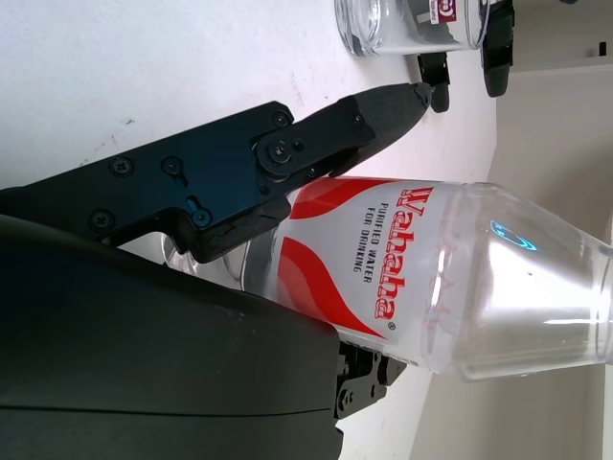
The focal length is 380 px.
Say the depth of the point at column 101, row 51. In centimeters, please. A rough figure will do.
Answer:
11
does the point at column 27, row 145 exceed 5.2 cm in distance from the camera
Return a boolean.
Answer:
true
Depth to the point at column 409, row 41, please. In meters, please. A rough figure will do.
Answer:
0.23
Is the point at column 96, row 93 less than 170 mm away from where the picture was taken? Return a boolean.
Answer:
true
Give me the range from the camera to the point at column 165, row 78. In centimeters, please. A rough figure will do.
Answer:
13
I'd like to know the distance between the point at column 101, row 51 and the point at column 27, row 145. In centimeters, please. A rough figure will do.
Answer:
4
